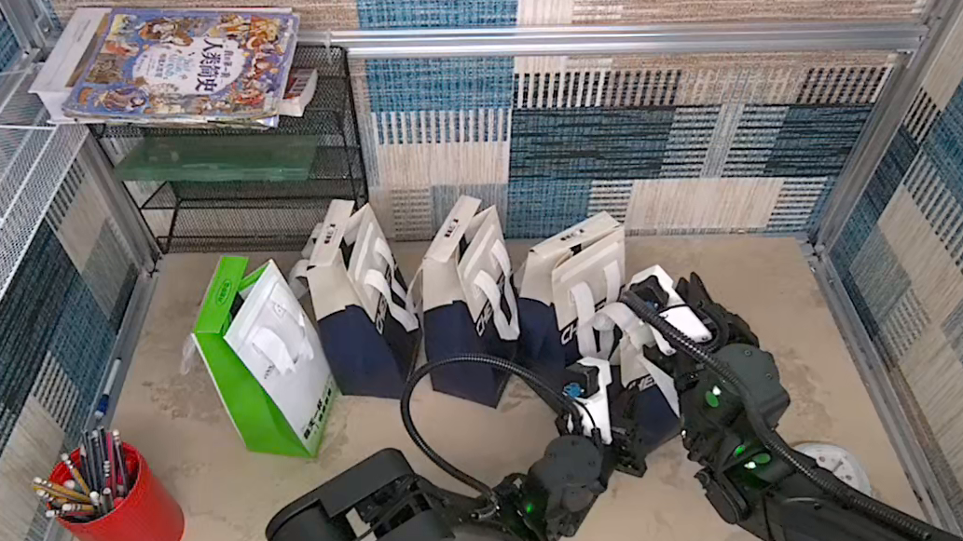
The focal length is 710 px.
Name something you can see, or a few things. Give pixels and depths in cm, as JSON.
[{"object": "green white takeout bag", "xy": [260, 351], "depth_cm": 80.8}, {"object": "green folder on shelf", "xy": [189, 157], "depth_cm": 100.0}, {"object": "black wire mesh shelf", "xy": [192, 187], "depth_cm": 115.9}]
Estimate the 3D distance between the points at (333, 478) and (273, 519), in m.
0.055
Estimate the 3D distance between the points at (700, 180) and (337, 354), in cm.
68.1
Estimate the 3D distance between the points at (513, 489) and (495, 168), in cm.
58.7
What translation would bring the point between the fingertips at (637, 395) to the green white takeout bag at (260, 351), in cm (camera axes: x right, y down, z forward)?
-44.6, -5.7, -6.1
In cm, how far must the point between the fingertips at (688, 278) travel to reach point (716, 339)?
10.5
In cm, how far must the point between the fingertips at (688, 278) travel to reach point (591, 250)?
11.6
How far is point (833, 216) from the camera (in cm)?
123.1
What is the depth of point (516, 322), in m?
0.950
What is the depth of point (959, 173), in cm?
93.5
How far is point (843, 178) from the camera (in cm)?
117.1
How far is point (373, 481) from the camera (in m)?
0.562
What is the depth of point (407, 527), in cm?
53.6
